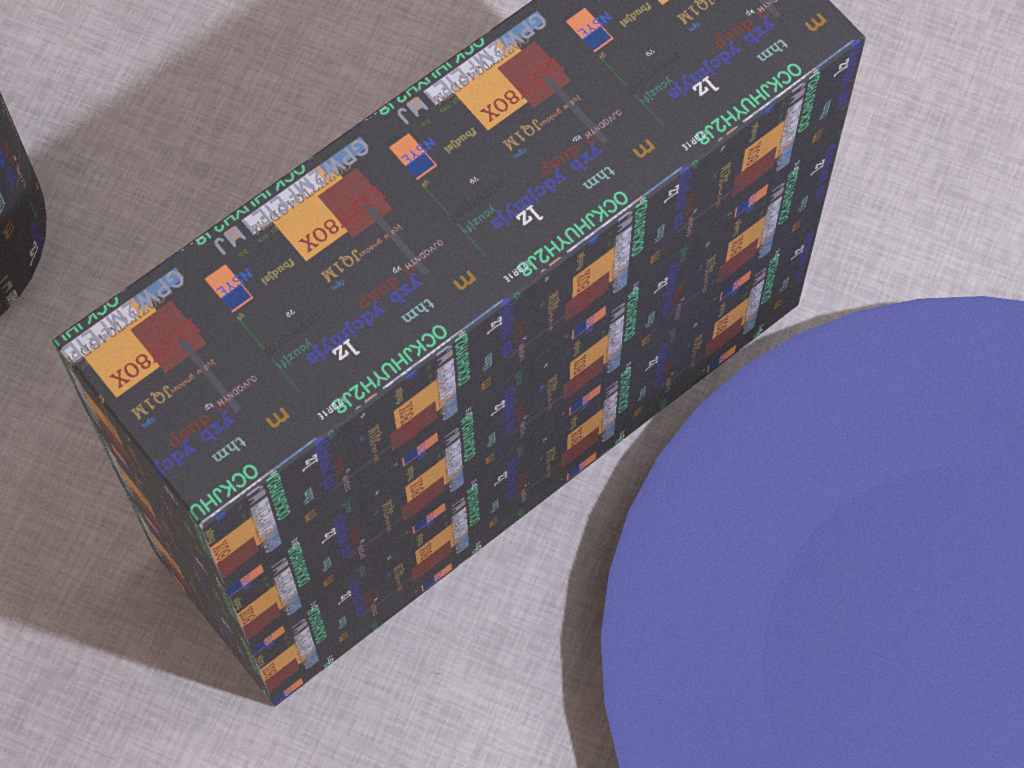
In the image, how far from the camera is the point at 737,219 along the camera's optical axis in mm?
640

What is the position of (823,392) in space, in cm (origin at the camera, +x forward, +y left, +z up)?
(72.1, -9.2, -0.3)

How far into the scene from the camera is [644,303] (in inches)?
25.27

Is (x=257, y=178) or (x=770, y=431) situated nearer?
(x=770, y=431)

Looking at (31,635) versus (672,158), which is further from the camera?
(31,635)

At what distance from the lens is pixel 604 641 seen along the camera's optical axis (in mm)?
687

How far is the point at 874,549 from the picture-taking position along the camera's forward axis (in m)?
0.716

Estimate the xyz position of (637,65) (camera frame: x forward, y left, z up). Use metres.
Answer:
(0.592, -0.030, 0.077)

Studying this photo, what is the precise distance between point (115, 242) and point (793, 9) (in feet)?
0.839

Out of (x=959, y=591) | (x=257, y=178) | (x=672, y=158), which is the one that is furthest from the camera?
(x=257, y=178)

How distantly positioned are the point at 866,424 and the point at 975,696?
0.086 m

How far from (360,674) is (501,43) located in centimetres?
20.6

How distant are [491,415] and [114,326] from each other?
10.8 centimetres

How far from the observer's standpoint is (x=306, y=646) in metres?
0.678

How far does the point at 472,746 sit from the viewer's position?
0.700m

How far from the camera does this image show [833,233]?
29.85 inches

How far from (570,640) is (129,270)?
0.180 m

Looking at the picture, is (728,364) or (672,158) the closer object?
(672,158)

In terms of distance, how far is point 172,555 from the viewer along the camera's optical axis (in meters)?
0.669

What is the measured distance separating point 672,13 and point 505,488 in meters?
0.156

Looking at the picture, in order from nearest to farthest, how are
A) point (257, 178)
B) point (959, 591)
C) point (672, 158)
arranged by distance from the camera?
point (672, 158) → point (959, 591) → point (257, 178)

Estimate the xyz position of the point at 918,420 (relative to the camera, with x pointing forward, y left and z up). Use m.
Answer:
(0.725, -0.121, -0.011)

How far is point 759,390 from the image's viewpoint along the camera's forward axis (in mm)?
717
